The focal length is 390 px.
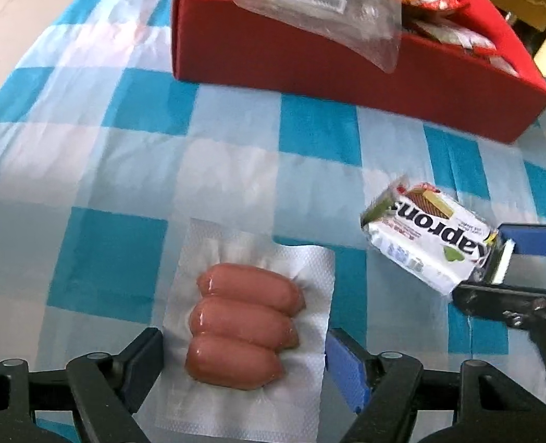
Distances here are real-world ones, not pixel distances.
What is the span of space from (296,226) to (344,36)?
0.351 feet

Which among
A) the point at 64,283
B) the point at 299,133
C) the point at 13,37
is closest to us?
the point at 64,283

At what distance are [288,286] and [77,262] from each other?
0.359 feet

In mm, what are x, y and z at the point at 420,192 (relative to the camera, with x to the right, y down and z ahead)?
(86, -18, 217)

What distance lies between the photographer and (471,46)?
261mm

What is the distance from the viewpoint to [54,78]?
9.14 inches

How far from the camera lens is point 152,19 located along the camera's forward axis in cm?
27.7

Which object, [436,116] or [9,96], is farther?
[436,116]

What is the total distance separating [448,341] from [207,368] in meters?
0.148

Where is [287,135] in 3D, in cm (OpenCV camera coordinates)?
(0.9, -5.5, 24.2)

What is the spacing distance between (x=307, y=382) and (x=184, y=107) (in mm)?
179

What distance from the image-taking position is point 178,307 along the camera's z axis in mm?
151

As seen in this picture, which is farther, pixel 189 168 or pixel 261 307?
pixel 189 168

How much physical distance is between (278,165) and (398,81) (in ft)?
0.330

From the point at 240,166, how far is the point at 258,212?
0.031 meters

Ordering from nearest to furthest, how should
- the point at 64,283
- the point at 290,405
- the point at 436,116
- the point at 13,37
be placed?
the point at 290,405
the point at 64,283
the point at 436,116
the point at 13,37

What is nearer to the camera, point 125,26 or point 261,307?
point 261,307

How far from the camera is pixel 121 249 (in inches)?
7.44

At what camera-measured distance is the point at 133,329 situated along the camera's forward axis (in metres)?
0.173

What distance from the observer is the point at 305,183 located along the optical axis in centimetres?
22.9

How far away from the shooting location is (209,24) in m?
0.200

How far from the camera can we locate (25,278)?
0.171m

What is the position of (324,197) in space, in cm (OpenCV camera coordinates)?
(3.0, -1.4, 22.8)
